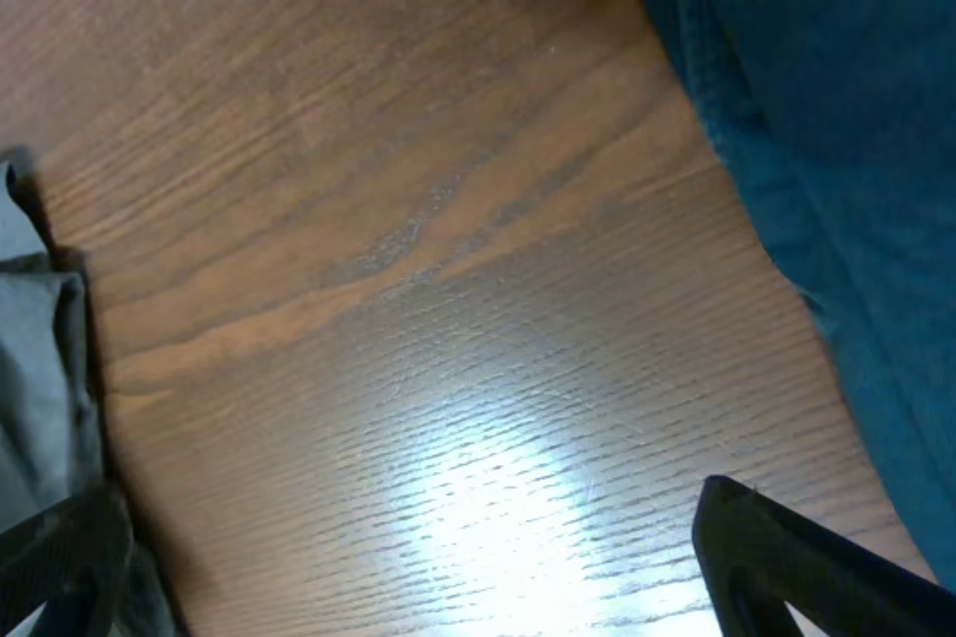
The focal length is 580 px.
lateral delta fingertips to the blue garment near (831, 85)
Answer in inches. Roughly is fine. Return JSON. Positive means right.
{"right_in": 5}
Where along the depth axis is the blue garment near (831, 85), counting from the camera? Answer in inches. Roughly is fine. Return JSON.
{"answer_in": 7}
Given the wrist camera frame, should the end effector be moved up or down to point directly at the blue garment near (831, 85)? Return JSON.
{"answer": "up"}
